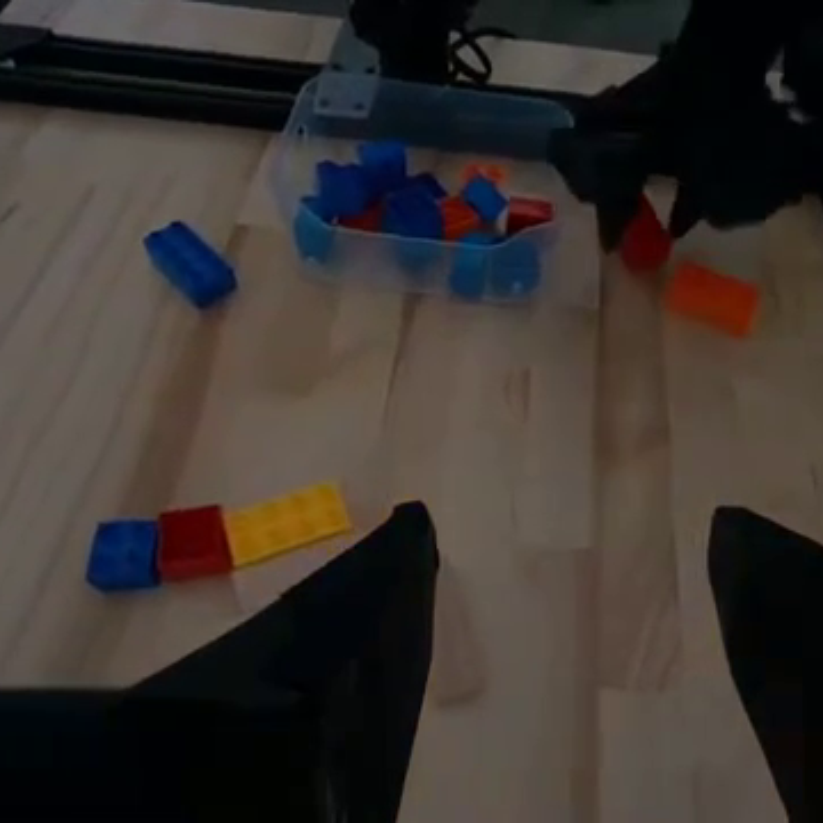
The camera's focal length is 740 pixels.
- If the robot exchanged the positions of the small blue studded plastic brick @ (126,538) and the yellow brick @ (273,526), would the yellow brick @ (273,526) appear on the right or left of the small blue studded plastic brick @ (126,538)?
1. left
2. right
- 1
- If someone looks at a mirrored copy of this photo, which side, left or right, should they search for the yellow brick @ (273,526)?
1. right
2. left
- 1
